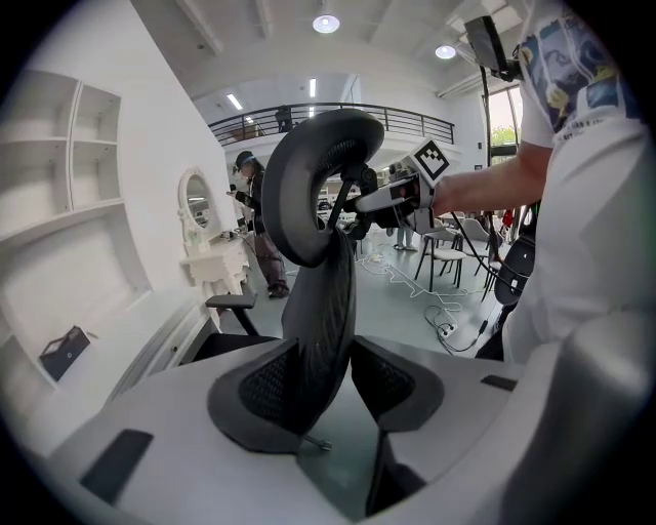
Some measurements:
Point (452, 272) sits 187 centimeters from the camera.
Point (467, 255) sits 140 centimeters from the camera.
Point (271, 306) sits 163 centimeters from the camera.
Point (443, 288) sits 157 centimeters from the camera.
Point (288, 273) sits 235 centimeters from the camera.
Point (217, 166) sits 161 centimeters from the camera.
